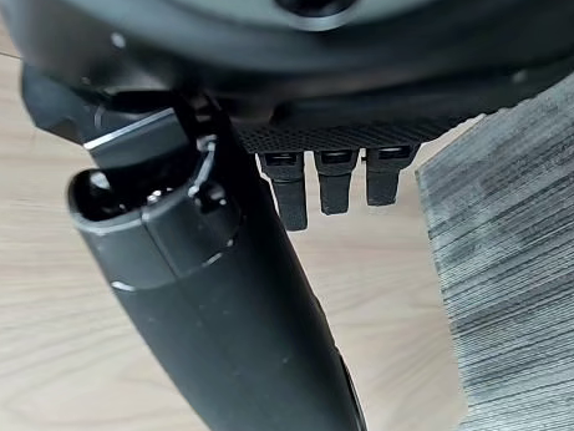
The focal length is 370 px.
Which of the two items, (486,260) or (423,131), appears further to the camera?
(486,260)

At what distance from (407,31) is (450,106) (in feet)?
0.063

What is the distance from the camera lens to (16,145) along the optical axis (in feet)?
0.826

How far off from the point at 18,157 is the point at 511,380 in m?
0.675

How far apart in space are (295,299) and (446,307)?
0.633m

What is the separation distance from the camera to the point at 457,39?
49mm

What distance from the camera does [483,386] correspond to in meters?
0.591

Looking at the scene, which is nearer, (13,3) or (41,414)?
(13,3)

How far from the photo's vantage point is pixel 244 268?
0.059 m

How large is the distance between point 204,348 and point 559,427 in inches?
26.54

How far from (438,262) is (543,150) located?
0.224 metres

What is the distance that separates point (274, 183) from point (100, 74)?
94mm

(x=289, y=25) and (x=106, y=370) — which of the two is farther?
(x=106, y=370)

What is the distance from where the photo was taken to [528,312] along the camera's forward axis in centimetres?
55.3

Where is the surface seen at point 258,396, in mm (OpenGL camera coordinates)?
(-5, -33, -66)

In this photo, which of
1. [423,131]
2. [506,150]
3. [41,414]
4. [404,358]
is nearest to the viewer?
[423,131]

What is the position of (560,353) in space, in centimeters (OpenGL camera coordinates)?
(38.9, -19.6, -52.2)

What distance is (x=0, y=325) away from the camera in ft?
0.709

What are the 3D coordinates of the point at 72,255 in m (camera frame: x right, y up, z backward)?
(-0.144, -0.028, -0.253)

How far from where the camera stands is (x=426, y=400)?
1.589 ft

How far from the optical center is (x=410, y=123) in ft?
0.241

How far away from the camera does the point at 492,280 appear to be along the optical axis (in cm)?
58.8

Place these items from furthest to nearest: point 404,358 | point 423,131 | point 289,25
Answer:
point 404,358 → point 423,131 → point 289,25
